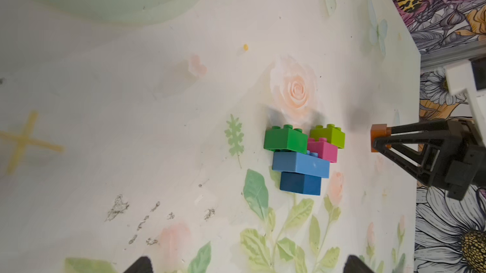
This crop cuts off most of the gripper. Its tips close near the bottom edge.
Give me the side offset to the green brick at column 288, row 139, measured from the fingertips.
About 37 mm right.
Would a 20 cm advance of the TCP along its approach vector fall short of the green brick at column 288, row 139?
No
